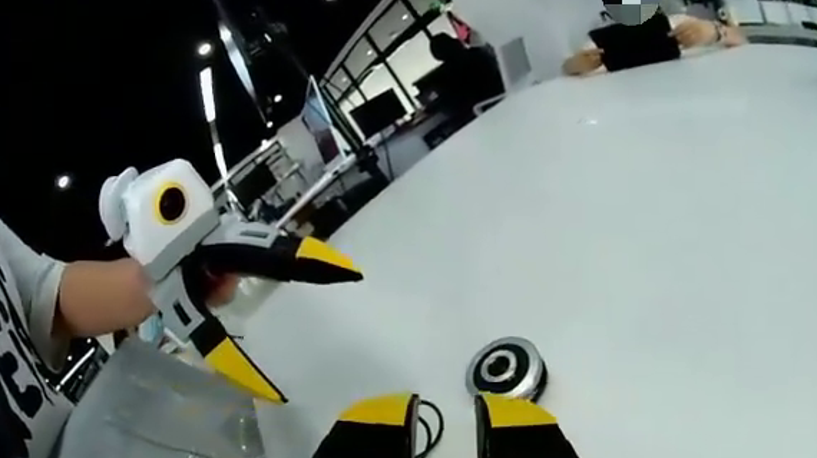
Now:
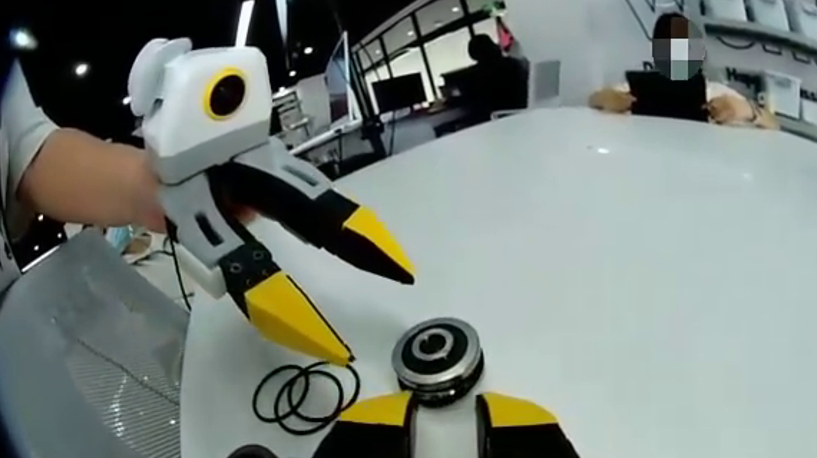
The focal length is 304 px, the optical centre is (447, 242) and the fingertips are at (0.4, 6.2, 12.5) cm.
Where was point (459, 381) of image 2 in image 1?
[530, 392]
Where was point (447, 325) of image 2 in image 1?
[506, 345]
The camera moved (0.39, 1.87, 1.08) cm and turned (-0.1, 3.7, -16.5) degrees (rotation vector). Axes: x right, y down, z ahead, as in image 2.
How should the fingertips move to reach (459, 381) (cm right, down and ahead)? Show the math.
Same point in image 1: (530, 392)
Lens distortion: too large to triangulate
Depth ≈ 12.1 cm
Right of the camera ≈ 0.5 cm
Down from the camera ≈ 6.0 cm
Offset = (right, down, depth) - fingertips = (0.5, 6.0, 12.1) - (0.4, 6.2, 12.5) = (0.1, -0.2, -0.4) cm
If I closed now, would that point be between the fingertips? yes
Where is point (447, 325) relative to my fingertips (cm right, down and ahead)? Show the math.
Same point in image 1: (506, 345)
Lens distortion: too large to triangulate
Depth ≈ 14.1 cm
Right of the camera ≈ 0.0 cm
Down from the camera ≈ 4.0 cm
Offset = (right, down, depth) - fingertips = (0.0, 4.0, 14.1) - (0.4, 6.2, 12.5) = (-0.4, -2.2, 1.6) cm
If I closed now, would that point be between the fingertips? no
